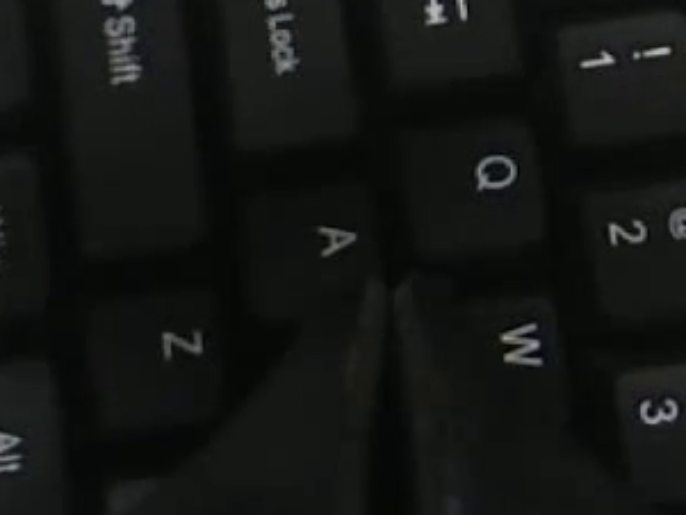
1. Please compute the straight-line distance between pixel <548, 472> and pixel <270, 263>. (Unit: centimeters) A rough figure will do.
~6 centimeters.
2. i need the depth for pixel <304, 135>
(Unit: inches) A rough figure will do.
~5 inches.
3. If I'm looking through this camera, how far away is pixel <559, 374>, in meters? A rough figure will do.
~0.13 meters.
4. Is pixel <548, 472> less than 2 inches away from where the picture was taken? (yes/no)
No.
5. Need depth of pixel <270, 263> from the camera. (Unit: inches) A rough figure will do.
~5 inches.
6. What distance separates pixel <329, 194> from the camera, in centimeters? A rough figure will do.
~13 centimeters.
